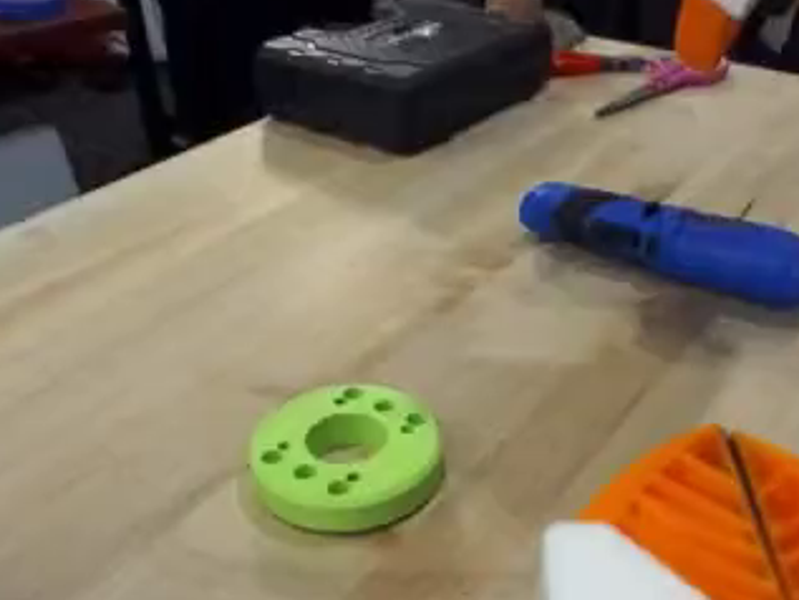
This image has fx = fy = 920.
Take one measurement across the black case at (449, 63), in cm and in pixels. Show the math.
True size: about 26.2 cm
Endpoints: (271, 118), (549, 33)
Apparent size = sqrt((549 - 271)^2 + (118 - 33)^2) = 291 px
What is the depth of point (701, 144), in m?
0.770
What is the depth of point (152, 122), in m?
2.011
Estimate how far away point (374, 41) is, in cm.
77.8
